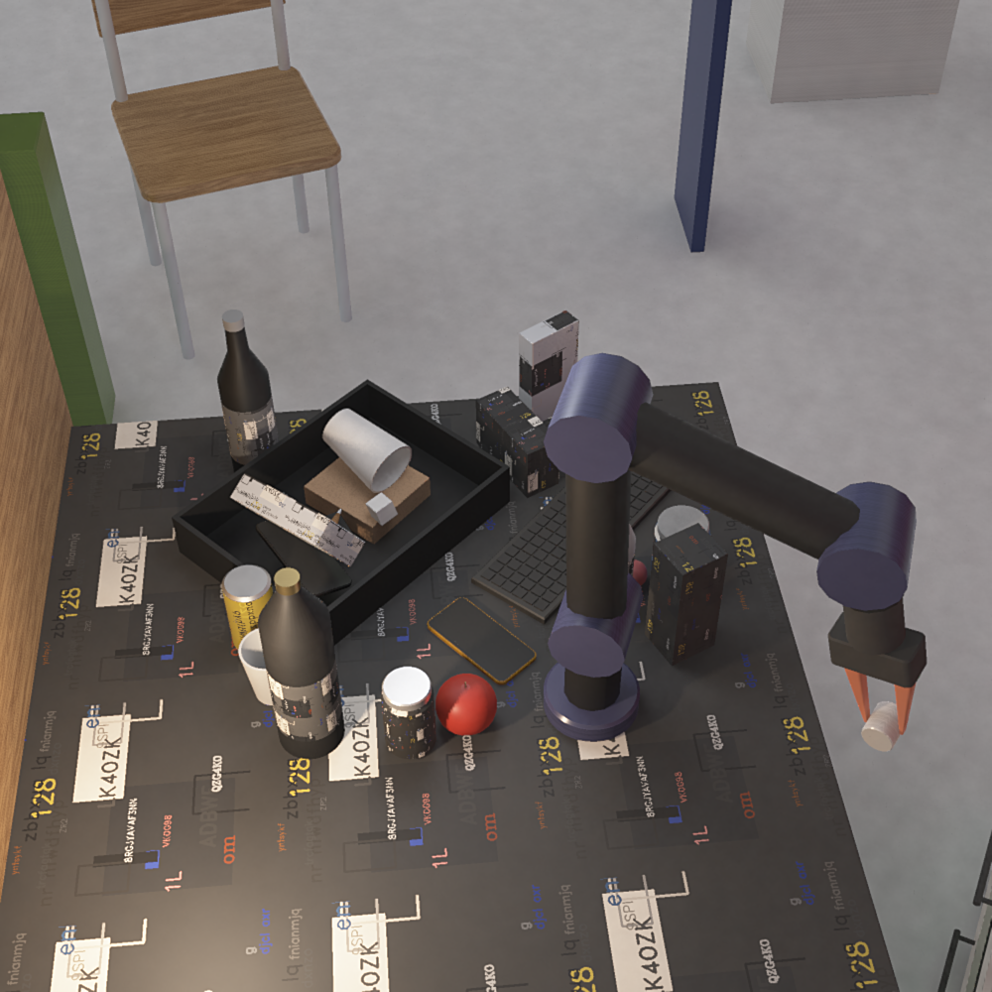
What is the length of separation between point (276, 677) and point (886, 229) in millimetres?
2502

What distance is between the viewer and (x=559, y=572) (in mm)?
2181

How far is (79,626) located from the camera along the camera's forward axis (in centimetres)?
214.1

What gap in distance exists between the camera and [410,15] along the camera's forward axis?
4621 millimetres

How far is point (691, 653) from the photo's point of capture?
2088mm

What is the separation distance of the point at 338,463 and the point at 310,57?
2497 millimetres

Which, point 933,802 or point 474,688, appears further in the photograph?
point 933,802

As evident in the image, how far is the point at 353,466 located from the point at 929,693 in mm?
1244

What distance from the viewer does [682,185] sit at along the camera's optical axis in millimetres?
3801

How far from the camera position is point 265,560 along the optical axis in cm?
222.1

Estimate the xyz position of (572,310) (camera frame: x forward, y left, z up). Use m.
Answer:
(3.615, -0.184, 0.442)

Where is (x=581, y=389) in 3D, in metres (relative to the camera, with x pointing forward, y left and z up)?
(1.634, -0.093, 0.115)

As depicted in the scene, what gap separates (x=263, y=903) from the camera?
1835mm

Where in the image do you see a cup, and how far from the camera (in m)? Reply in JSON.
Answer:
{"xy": [367, 449], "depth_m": 2.211}

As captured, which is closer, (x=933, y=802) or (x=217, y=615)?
(x=217, y=615)

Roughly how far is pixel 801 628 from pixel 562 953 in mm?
1284

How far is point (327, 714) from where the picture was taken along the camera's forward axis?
1931 mm

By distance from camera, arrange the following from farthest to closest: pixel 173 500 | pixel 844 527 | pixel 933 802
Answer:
1. pixel 933 802
2. pixel 173 500
3. pixel 844 527
